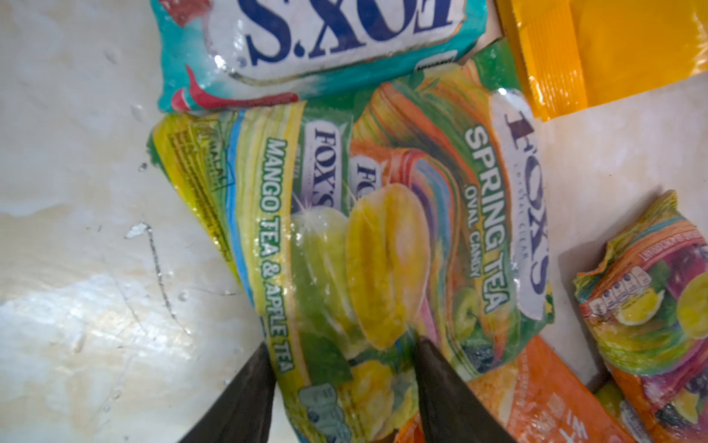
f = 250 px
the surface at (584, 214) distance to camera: 169 mm
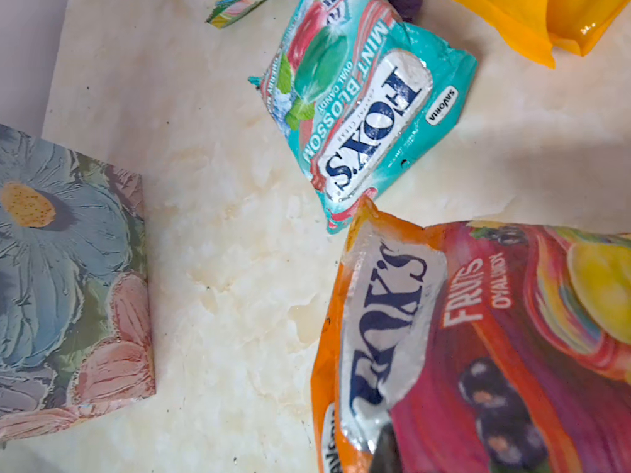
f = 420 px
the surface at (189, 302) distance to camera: 401 mm
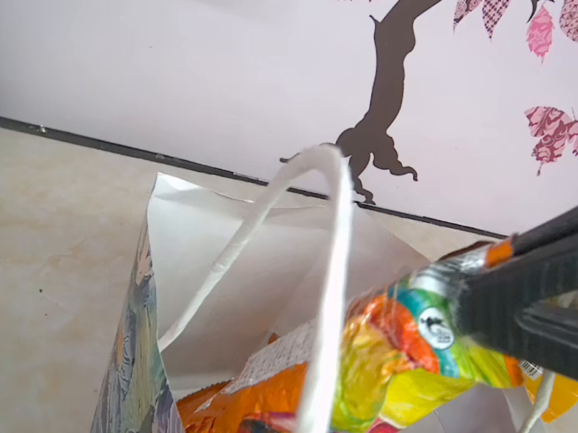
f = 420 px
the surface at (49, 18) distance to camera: 538 mm
